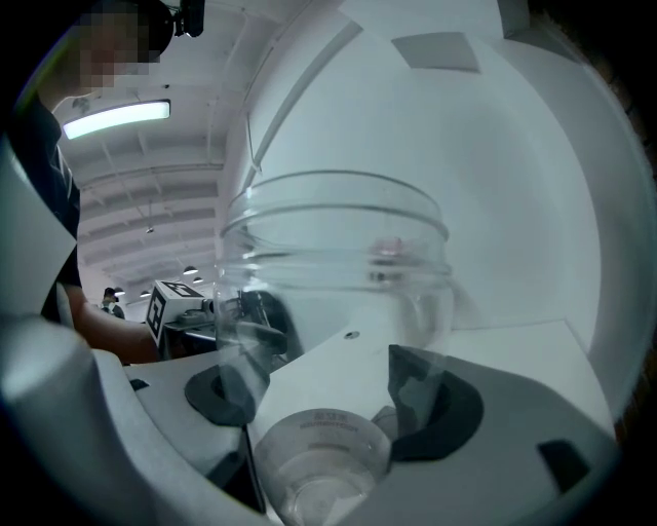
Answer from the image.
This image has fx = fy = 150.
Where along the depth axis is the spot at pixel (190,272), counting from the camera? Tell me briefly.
167.6 inches or so.
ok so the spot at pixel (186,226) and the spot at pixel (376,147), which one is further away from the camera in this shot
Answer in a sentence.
I think the spot at pixel (186,226).
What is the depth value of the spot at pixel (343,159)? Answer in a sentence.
It's 22.6 inches away.
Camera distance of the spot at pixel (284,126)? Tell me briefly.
Around 32.3 inches.
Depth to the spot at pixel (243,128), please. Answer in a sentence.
The depth is 49.8 inches.
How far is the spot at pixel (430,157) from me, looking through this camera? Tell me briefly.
Approximately 13.9 inches.
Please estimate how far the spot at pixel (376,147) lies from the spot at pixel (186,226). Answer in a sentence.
I get 201.0 inches.
